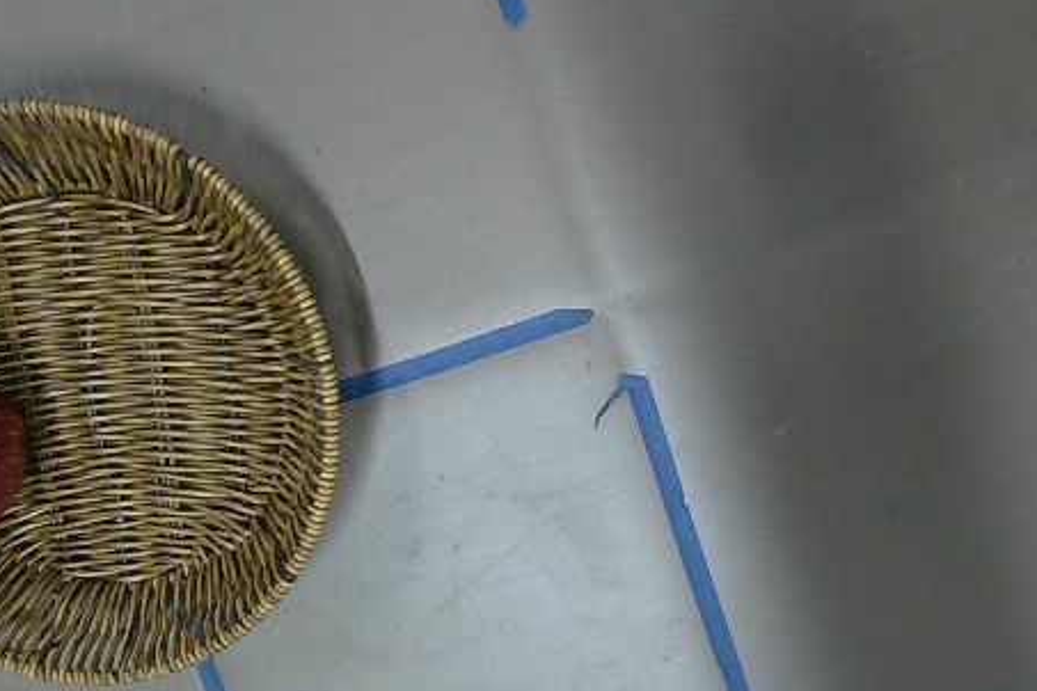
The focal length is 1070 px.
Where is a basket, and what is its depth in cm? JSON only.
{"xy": [127, 358], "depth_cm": 47.1}
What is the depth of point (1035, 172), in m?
0.42
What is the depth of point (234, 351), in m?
0.46
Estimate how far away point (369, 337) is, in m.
0.47
